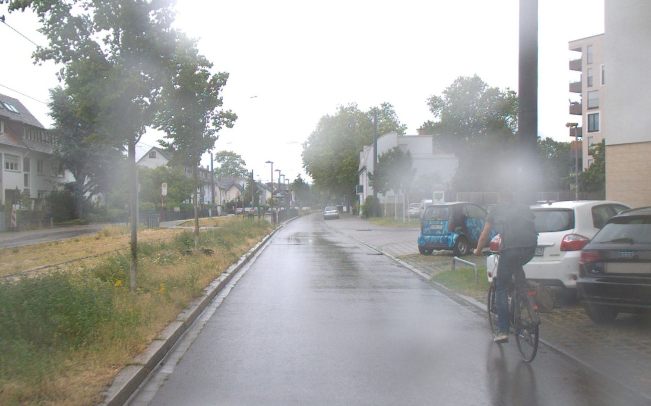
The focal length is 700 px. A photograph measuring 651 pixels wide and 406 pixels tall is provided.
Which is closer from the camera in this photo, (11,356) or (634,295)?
(11,356)

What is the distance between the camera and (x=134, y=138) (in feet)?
35.4

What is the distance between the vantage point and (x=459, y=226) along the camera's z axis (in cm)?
2072

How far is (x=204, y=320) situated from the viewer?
9.09m

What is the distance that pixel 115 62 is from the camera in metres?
10.3

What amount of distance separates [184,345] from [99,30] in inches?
182

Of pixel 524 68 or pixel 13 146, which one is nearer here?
pixel 524 68

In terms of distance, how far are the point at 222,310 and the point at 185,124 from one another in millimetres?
8471

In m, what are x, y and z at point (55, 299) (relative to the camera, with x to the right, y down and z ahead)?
(-2.84, 0.97, 7.24)

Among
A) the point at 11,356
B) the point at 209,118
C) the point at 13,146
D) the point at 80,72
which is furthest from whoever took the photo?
the point at 13,146

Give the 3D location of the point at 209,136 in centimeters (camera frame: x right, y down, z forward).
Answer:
(-293, -158, 1746)

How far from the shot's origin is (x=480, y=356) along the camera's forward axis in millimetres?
7204

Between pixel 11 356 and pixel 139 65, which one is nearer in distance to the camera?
pixel 11 356

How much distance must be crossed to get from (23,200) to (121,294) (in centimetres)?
4782

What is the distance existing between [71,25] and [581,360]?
8.03 metres

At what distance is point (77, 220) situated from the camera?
63542 mm

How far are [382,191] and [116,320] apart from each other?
6543 centimetres

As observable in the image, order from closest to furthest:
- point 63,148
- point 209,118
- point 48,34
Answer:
point 48,34
point 209,118
point 63,148

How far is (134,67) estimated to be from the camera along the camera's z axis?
32.9 ft

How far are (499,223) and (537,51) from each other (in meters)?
8.82

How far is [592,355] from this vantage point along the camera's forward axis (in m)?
7.13

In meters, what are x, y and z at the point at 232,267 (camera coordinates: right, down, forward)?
(-2.09, 1.37, 15.52)

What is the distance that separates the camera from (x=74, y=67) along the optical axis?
924cm
